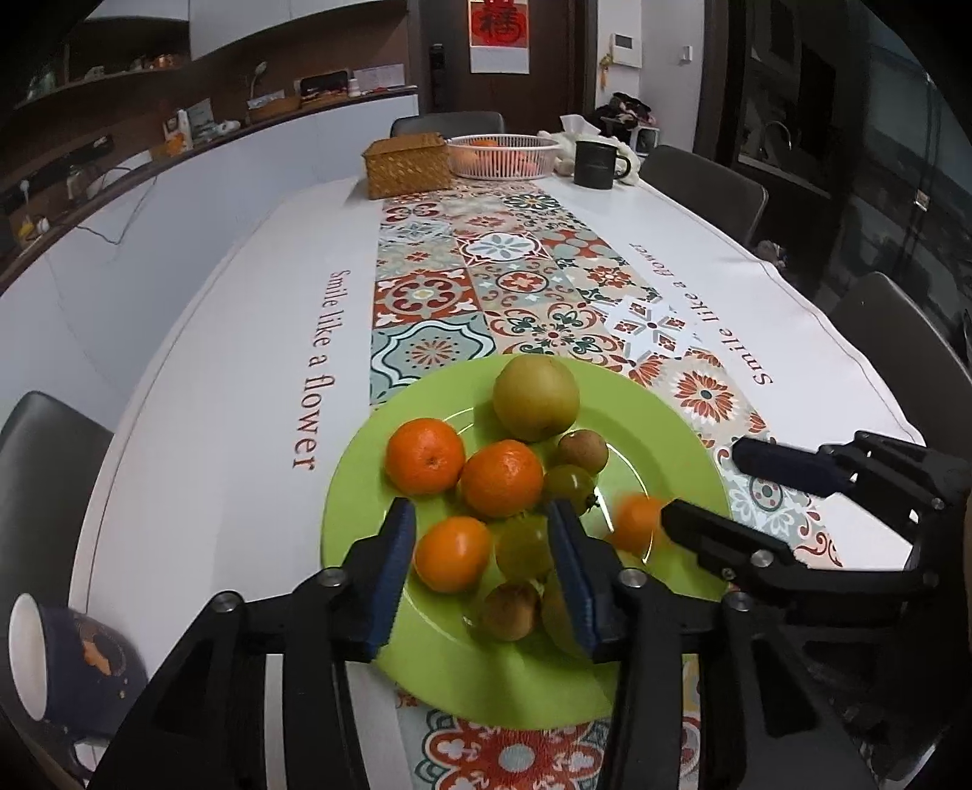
Seen from the camera, the blurred mandarin at x=635, y=522 lies at a depth of 16.0 cm.
Out of the wicker box at x=408, y=163 and the yellow-green pear at x=535, y=397, closest to the camera is the yellow-green pear.
The range from the camera to the green plate at x=661, y=425 is 21.3 cm.
